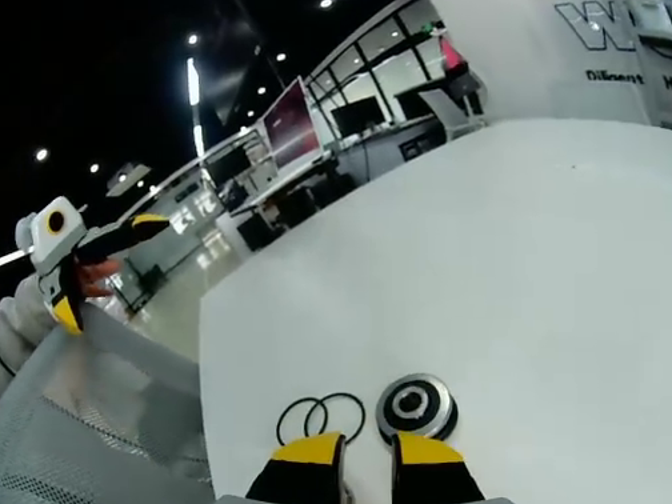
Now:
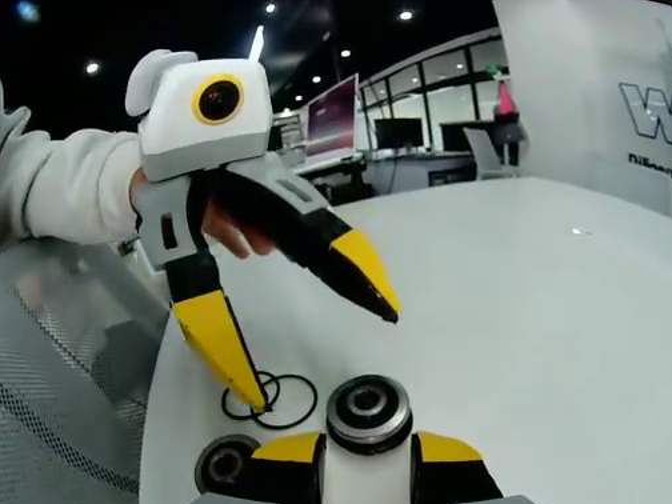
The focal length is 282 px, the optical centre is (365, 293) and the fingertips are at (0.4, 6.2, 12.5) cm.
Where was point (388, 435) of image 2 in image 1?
[437, 429]
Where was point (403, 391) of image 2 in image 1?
[440, 383]
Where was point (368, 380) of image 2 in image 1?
[407, 382]
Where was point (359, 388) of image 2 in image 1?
[400, 392]
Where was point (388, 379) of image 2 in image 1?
[424, 375]
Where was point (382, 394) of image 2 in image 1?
[422, 392]
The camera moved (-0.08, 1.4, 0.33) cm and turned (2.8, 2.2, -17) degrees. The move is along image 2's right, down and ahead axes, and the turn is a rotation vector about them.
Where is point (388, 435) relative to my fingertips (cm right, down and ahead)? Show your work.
Match in image 1: (437, 429)
Lens distortion: too large to triangulate
Depth by eye ≈ 11.8 cm
Right of the camera ≈ 1.1 cm
Down from the camera ≈ 6.6 cm
From the fingertips = (right, down, depth) - fingertips = (1.1, 6.6, 11.8) - (0.4, 6.2, 12.5) = (0.7, 0.4, -0.7) cm
Between the fingers? yes
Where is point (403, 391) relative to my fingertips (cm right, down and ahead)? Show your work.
Match in image 1: (440, 383)
Lens distortion: too large to triangulate
Depth by eye ≈ 13.6 cm
Right of the camera ≈ 1.9 cm
Down from the camera ≈ 5.0 cm
From the fingertips = (right, down, depth) - fingertips = (1.9, 5.0, 13.6) - (0.4, 6.2, 12.5) = (1.5, -1.2, 1.1) cm
Between the fingers? maybe
